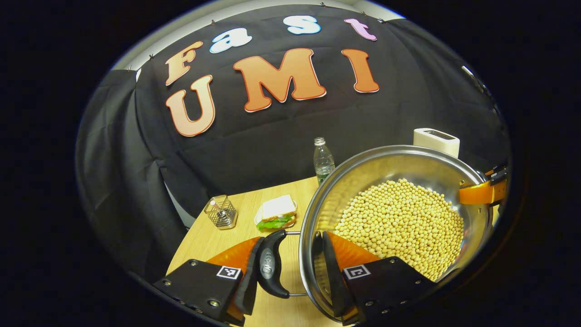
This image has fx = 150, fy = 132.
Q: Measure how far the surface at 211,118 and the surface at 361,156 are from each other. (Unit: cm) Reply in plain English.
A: The estimated distance from the surface at 361,156 to the surface at 211,118 is 58.2 cm.
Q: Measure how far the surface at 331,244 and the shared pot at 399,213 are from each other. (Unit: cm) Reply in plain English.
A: The estimated distance from the shared pot at 399,213 to the surface at 331,244 is 11.8 cm.
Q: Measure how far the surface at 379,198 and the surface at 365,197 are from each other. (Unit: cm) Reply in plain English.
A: The estimated distance from the surface at 365,197 to the surface at 379,198 is 2.3 cm.
